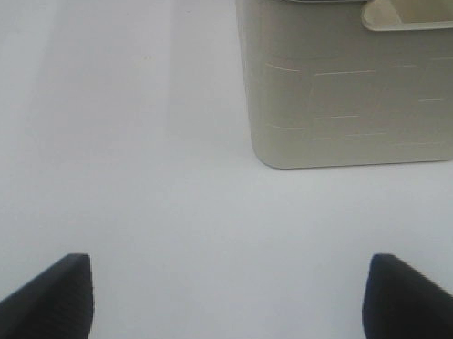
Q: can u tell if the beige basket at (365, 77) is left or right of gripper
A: Right
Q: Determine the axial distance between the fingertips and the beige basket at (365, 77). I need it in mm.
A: 251 mm
